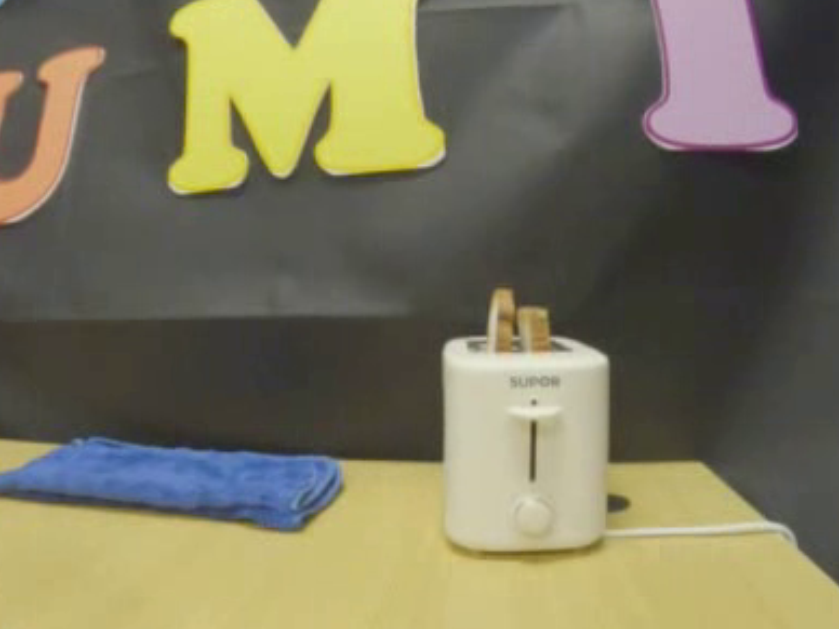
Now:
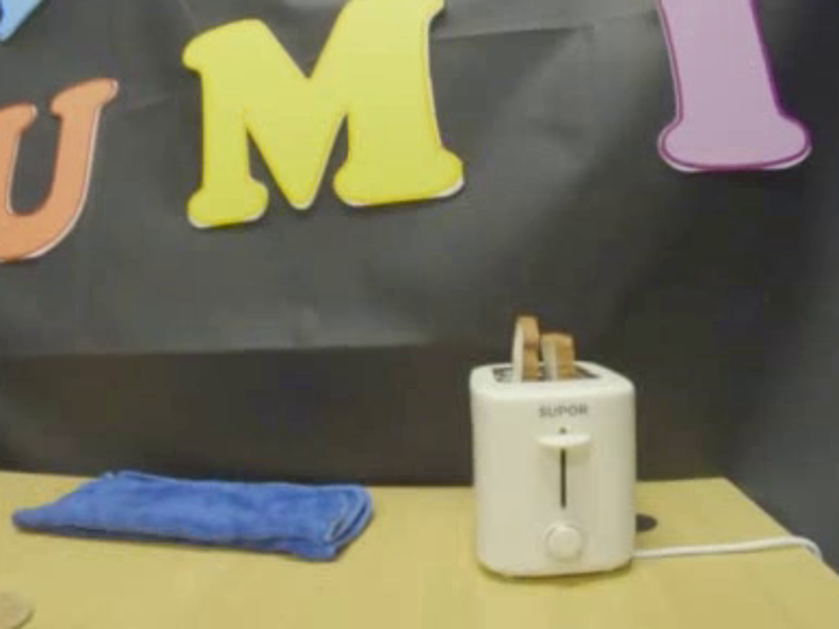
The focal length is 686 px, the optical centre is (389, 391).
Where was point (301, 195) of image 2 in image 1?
[282, 164]
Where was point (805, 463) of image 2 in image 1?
[782, 449]
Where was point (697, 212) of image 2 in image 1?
[680, 192]
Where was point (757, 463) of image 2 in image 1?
[734, 448]
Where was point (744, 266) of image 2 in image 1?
[727, 247]
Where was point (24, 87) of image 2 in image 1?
[13, 54]
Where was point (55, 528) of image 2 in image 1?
[20, 493]
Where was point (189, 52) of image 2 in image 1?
[176, 22]
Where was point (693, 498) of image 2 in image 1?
[668, 480]
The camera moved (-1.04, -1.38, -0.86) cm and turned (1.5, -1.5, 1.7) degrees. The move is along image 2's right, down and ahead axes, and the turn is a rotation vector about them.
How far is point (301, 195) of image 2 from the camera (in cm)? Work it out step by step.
Match in image 1: (282, 164)
Lens distortion: too large to triangulate
Depth ≈ 77.3 cm
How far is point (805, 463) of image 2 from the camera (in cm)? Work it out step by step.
Match in image 1: (782, 449)
Lens distortion: too large to triangulate
Depth ≈ 61.3 cm
